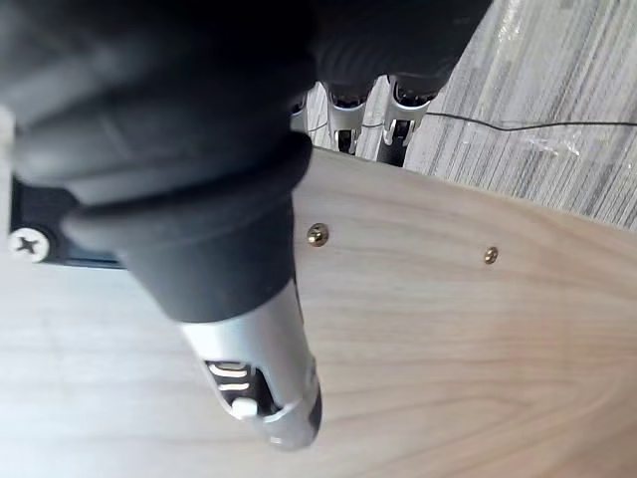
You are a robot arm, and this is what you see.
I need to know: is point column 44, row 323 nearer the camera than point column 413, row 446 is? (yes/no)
Yes

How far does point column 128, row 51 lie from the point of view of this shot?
Approximately 3.4 cm.

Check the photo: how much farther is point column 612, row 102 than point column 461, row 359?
Point column 612, row 102 sits 42.2 cm further back.

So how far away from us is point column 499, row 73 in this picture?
About 78.8 cm.

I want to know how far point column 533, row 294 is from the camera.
That's 17.3 cm.

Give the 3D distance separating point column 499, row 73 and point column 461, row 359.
Roughly 91.4 cm.

